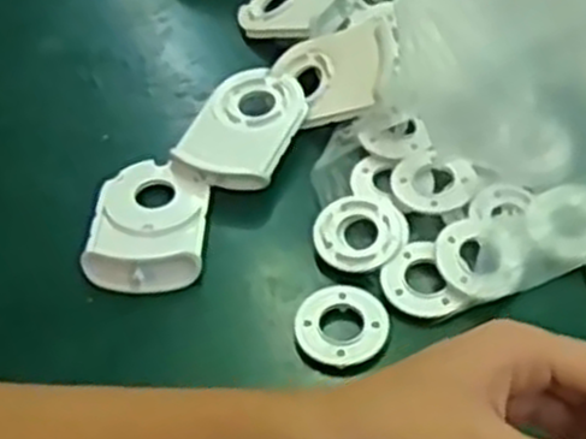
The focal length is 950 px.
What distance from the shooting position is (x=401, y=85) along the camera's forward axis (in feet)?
1.72

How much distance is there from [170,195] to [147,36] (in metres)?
0.15

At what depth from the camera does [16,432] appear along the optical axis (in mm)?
358

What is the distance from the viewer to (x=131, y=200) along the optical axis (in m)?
0.51

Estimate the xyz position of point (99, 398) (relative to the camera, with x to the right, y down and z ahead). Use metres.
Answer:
(-0.074, 0.069, 0.369)

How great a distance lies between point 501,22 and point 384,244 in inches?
5.07

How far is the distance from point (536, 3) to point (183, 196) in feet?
0.69

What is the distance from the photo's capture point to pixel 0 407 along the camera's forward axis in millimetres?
367

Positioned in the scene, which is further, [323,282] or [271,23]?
[271,23]

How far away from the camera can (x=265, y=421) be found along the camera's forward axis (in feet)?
1.15

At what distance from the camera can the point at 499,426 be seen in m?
0.33

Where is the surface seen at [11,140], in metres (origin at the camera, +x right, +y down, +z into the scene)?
(-0.162, -0.046, 0.555)

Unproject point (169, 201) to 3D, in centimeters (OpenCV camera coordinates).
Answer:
(-6.6, -1.0, 51.5)

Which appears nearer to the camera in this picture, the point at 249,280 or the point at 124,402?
the point at 124,402

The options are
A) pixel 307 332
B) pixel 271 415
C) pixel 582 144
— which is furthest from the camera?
pixel 582 144

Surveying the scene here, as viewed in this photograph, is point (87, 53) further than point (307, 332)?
Yes

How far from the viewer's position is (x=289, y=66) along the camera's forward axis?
1.840 feet

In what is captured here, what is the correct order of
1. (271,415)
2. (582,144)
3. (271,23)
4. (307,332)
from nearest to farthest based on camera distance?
1. (271,415)
2. (307,332)
3. (582,144)
4. (271,23)

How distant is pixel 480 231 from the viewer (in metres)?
0.48

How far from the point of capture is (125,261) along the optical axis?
47.4cm

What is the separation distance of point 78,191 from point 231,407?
0.20 meters

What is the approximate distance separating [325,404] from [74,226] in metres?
0.20

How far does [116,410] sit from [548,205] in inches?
9.77
